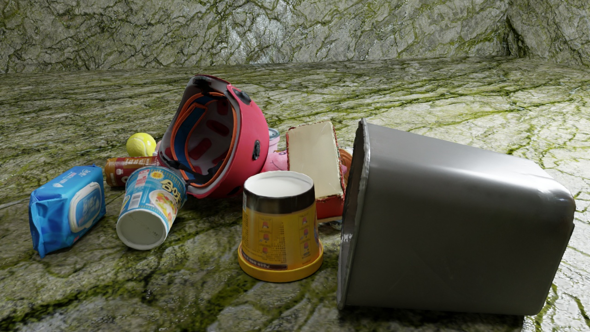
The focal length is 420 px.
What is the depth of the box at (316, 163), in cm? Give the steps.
Endpoints: (308, 124), (325, 222)
Physical size ≈ 16.1 cm
Size in pixels = √((325 − 308)² + (222 − 124)²) = 99 px
Distance from the camera = focal length × physical size / size in pixels = 420 × 16.1 / 99 = 68.3 cm
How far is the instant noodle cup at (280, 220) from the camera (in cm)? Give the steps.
Endpoints: (280, 170), (280, 282)
Physical size ≈ 15.1 cm
Size in pixels = 282 − 170 = 112 px
Distance from the camera = focal length × physical size / size in pixels = 420 × 15.1 / 112 = 56.6 cm
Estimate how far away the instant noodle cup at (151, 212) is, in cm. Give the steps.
Endpoints: (168, 168), (127, 246)
Physical size ≈ 13.4 cm
Size in pixels = √((168 − 127)² + (246 − 168)²) = 88 px
Distance from the camera = focal length × physical size / size in pixels = 420 × 13.4 / 88 = 64.0 cm
